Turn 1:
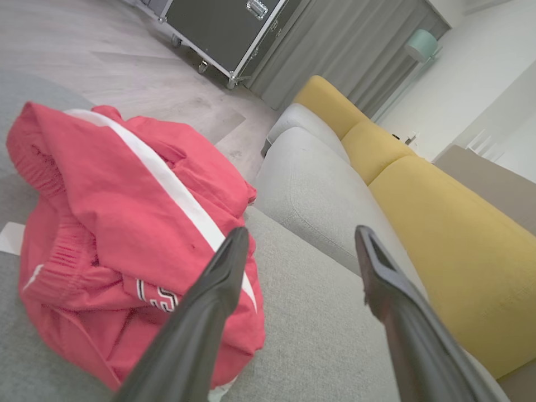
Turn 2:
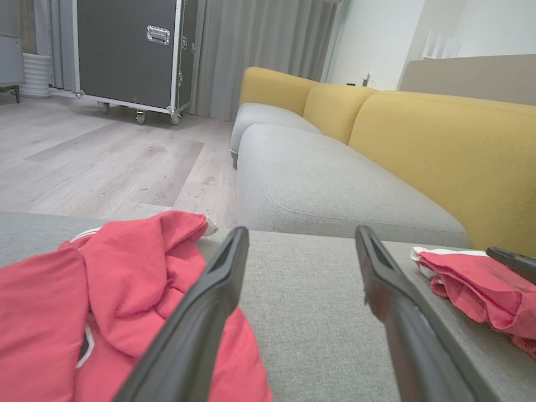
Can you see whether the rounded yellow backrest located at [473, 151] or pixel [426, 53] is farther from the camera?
pixel [426, 53]
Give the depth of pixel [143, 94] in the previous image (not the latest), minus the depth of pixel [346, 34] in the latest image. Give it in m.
-1.257 metres
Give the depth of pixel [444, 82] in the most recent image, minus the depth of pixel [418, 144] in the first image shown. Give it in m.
-0.714 metres
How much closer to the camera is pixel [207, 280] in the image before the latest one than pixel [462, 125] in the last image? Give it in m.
0.697 metres
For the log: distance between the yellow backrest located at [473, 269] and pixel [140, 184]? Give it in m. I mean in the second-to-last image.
0.901 metres
